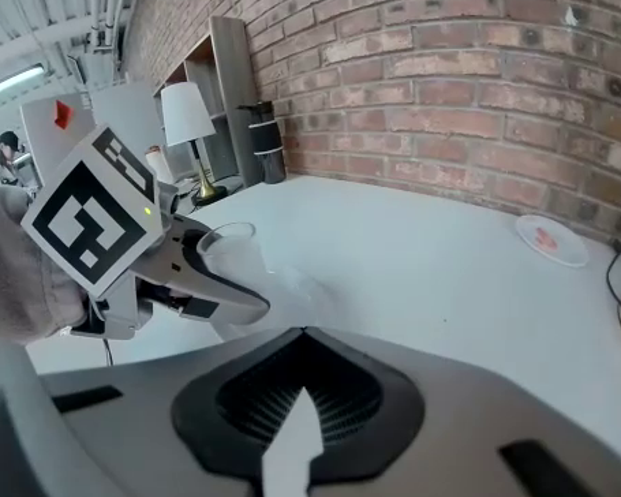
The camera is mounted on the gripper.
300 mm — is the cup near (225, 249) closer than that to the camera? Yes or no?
Yes
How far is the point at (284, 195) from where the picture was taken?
About 544 mm
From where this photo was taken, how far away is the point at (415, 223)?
About 361 mm
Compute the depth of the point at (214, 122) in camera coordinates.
About 756 mm
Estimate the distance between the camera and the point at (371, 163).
About 501 mm
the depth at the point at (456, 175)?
About 382 mm
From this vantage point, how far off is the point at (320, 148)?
About 581 mm
